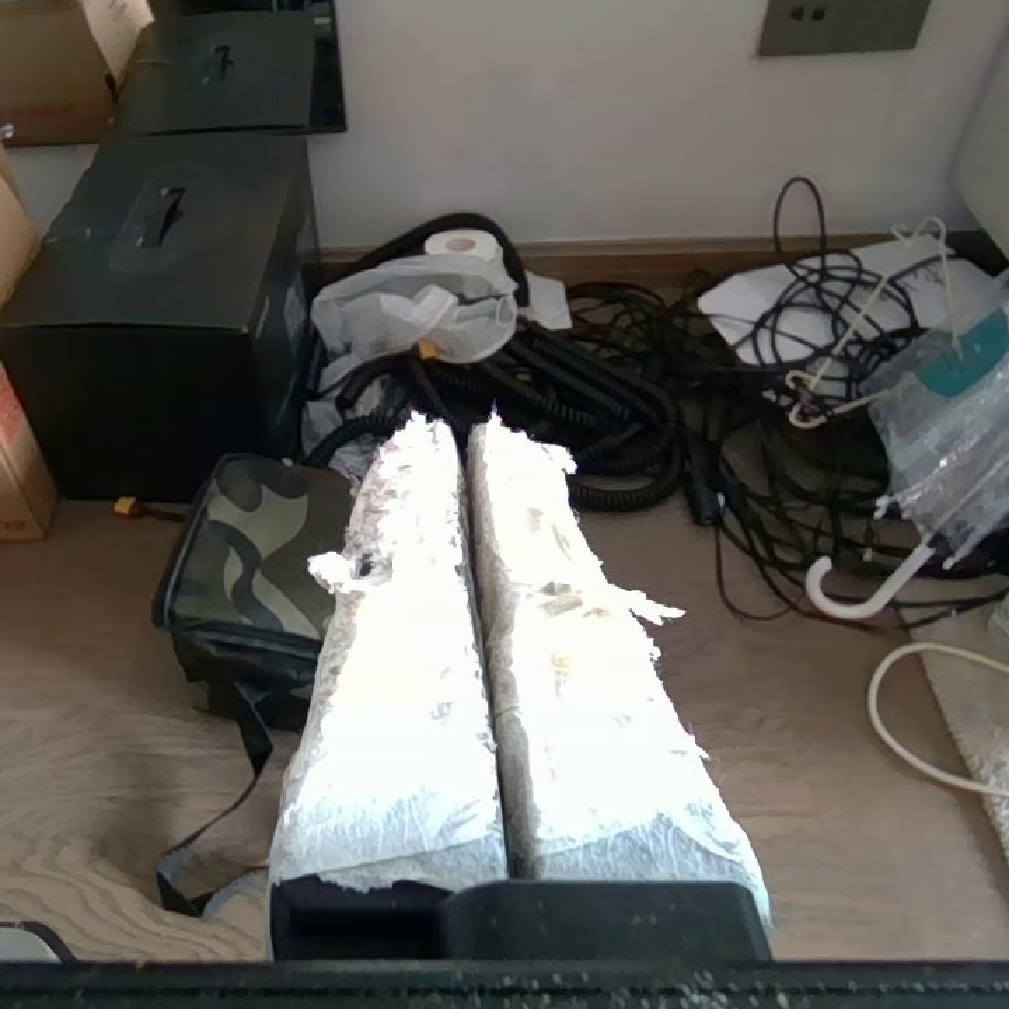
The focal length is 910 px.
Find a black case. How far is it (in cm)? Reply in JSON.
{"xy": [152, 327], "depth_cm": 83.3}
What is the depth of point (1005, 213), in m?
1.010
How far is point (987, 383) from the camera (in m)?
0.706
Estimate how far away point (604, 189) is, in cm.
116.1
